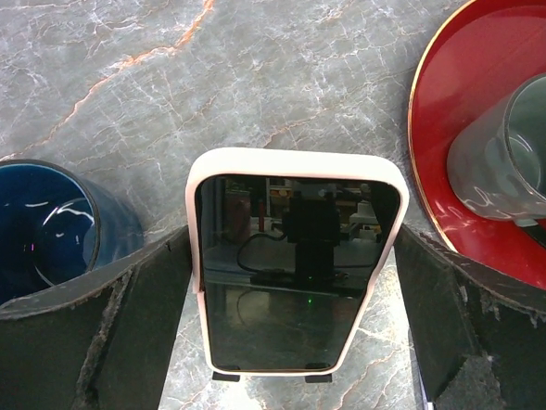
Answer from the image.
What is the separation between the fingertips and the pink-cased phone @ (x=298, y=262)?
13 millimeters
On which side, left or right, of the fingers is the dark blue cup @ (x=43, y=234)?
Left
